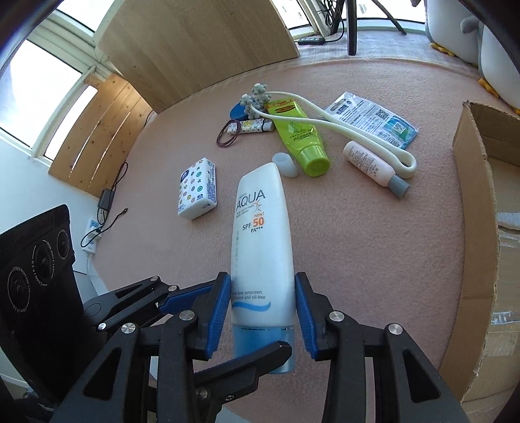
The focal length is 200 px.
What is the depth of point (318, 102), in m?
0.229
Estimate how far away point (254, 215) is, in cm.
13.1
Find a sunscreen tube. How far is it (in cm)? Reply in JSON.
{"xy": [262, 270], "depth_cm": 11.4}
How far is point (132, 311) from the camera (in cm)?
10.5
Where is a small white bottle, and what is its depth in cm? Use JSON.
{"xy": [361, 157], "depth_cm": 15.9}
